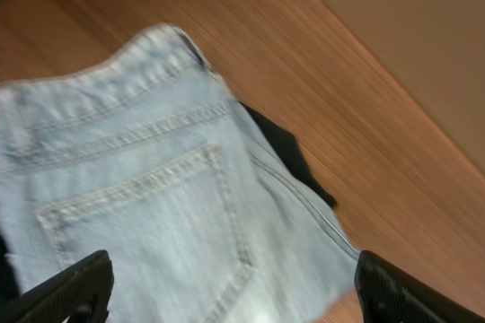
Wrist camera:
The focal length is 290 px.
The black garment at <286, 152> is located 0.254 meters from the end effector's fingertips.
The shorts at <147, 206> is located 0.200 meters from the end effector's fingertips.
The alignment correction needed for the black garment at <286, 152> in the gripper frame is 0.057 meters right and 0.067 meters down.
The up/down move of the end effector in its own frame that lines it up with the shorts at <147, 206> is 0.088 meters down.
